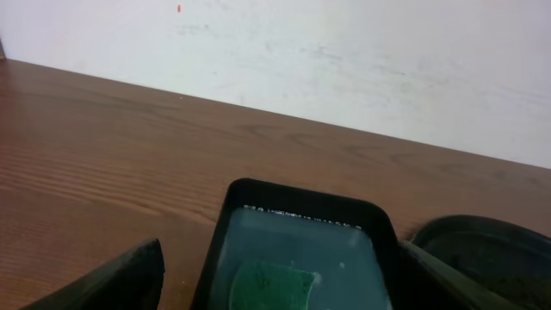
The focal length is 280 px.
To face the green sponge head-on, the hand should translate 0.004 m left and 0.132 m down.
